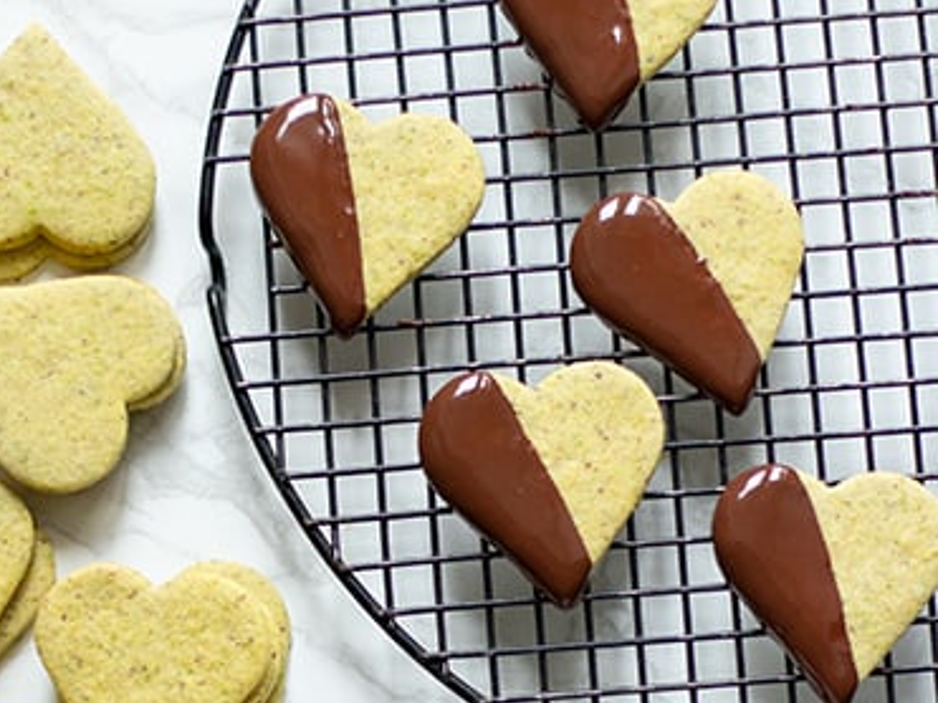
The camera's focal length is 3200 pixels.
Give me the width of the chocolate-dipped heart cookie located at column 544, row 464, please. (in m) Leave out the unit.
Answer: 0.052
